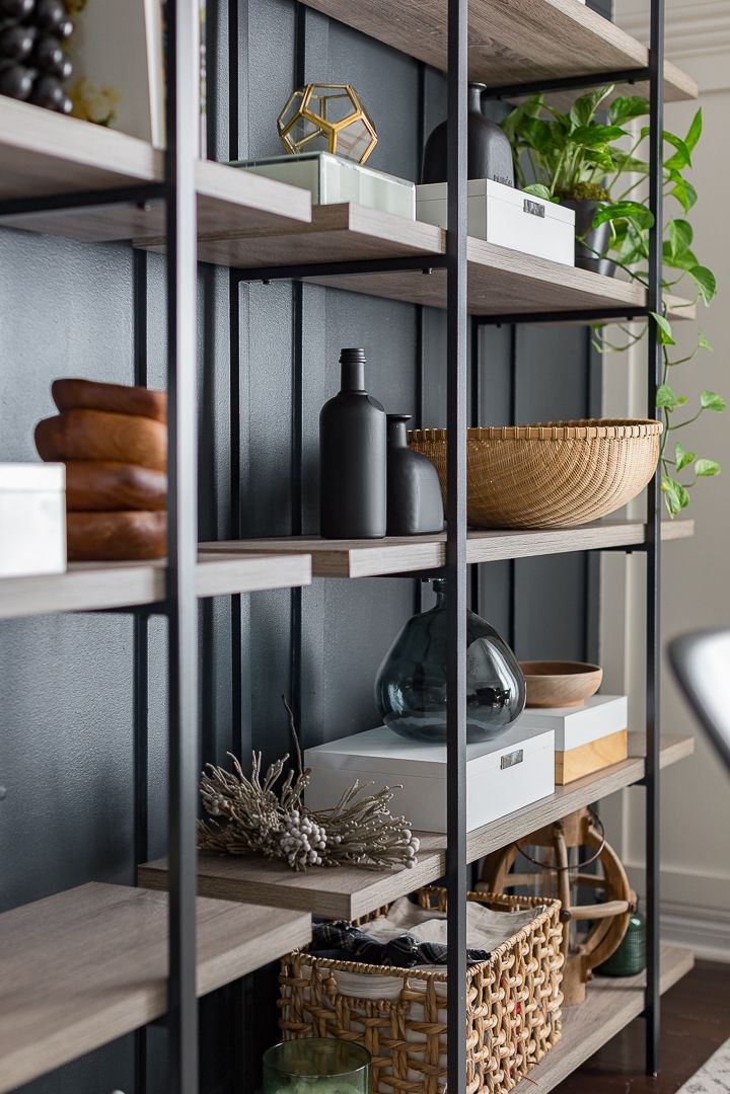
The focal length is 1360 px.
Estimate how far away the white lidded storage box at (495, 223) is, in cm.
202.0
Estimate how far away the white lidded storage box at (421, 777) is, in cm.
199.7
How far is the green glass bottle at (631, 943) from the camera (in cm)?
274.6
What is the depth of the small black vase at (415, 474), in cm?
188.2
